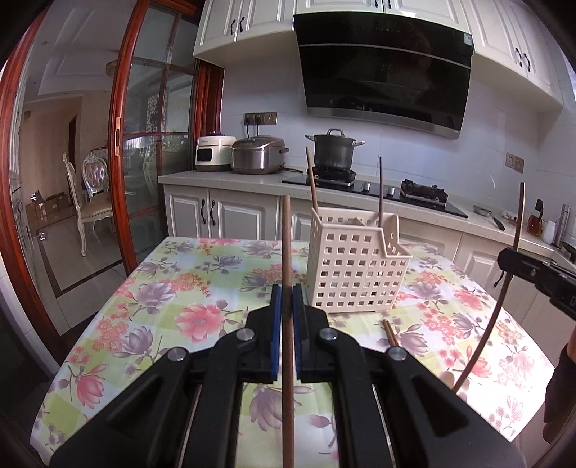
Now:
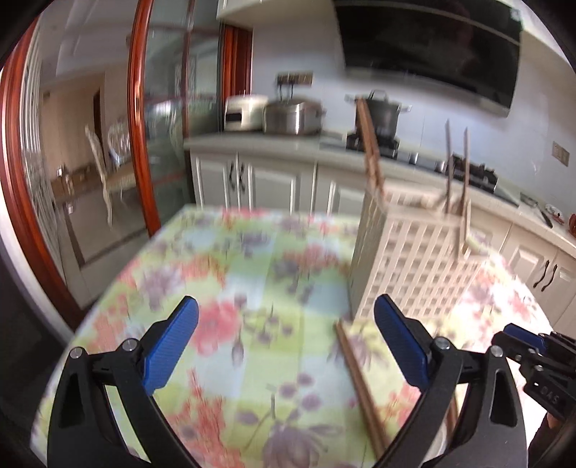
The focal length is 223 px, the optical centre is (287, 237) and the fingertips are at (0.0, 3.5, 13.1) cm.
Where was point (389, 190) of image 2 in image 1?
[329, 211]
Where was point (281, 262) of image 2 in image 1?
[252, 276]
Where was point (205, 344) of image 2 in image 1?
[196, 334]
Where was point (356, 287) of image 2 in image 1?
[309, 288]
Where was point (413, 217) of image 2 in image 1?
[343, 227]
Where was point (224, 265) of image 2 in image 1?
[206, 279]
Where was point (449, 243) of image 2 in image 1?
[374, 245]
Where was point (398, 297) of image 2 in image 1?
[342, 290]
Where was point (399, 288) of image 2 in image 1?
[341, 284]
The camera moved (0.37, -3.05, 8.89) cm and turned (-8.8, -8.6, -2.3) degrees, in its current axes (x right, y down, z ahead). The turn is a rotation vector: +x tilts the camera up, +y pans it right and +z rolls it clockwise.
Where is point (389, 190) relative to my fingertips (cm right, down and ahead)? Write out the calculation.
Same point in image 1: (329, 211)
Lens distortion: too large to triangulate
Estimated depth ~ 23.1 cm
Right of the camera ~ 11.7 cm
Down from the camera ~ -5.3 cm
Offset = (right, down, depth) - fingertips = (11.7, -5.3, 23.1) - (0.0, 3.5, 13.1) = (11.7, -8.8, 10.0) cm
Between the fingers? no
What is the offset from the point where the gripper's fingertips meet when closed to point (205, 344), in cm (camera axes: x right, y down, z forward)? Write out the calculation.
Same point in image 1: (196, 334)
Lens distortion: large, but it has little effect on this depth
Corrected for the turn = (196, 334) rotated by (8.8, 8.6, 2.3) degrees = (234, 289)
Parallax in y = 289 - 344 = -55 px
Pixels from centre = 289 - 237 = 52 px
Depth = (focal length * move down - pixels from centre * move ahead) / parallax = (223 * (-3.05) - 52 * 8.89) / (-55) = (-680.15 - 462.28) / (-55) = -1142.43 / (-55) = 20.8 cm
Right of the camera ~ -8.8 cm
Down from the camera ~ 11.6 cm
Offset = (right, down, depth) - fingertips = (-8.8, 11.6, 20.8) - (0.0, 3.5, 13.1) = (-8.8, 8.1, 7.7) cm
Between the fingers? no
